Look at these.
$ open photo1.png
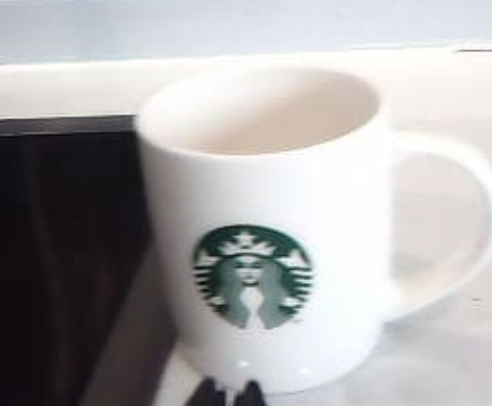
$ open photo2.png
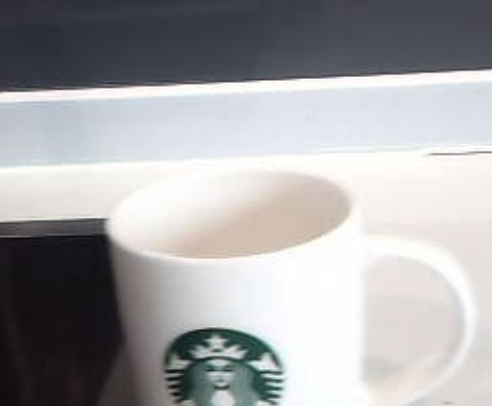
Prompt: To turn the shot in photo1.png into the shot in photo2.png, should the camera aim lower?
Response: no

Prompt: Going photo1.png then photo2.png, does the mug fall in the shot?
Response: yes

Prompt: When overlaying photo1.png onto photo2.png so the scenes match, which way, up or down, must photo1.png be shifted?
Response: down

